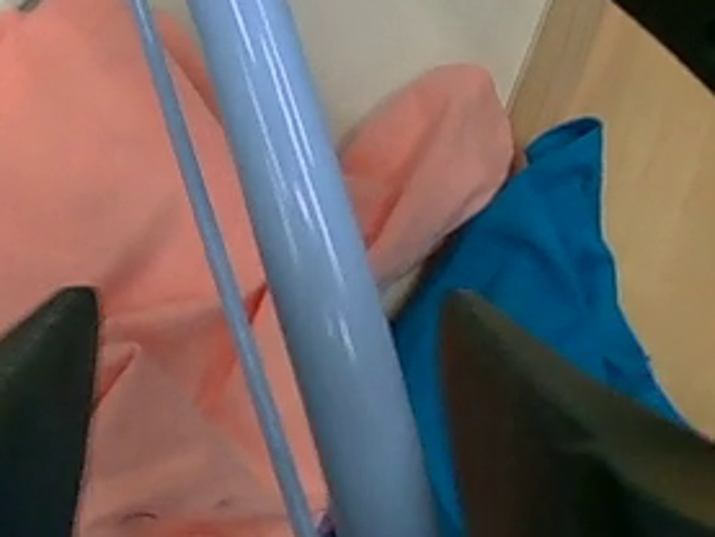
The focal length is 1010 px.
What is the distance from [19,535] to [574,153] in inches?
16.61

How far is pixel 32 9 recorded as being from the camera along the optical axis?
423mm

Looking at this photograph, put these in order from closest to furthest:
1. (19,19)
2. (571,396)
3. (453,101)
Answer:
1. (571,396)
2. (19,19)
3. (453,101)

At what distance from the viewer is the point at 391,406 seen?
0.11 metres

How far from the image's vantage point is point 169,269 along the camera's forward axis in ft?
1.27

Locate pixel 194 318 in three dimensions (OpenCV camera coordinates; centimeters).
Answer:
(-6.3, 1.9, 38.7)

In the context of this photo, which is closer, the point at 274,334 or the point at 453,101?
the point at 274,334

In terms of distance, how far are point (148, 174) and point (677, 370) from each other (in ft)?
1.21

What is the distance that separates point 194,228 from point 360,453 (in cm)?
29.0

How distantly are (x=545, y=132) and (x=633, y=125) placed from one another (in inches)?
4.67

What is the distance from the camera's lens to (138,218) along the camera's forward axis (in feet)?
1.26

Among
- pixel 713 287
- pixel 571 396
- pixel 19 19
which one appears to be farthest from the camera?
pixel 713 287

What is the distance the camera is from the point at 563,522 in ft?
0.29

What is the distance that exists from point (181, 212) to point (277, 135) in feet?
0.94

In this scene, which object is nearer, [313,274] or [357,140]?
[313,274]

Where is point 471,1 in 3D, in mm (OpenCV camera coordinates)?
(62, -146, 547)

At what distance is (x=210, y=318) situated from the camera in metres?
0.39

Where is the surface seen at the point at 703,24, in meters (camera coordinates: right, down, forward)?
(0.050, -0.036, 0.149)

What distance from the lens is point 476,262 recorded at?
49.6 cm

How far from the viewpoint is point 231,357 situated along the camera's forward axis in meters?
0.40

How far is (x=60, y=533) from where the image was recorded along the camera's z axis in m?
0.13

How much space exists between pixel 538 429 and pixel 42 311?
0.232 feet

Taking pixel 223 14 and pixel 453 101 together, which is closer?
pixel 223 14
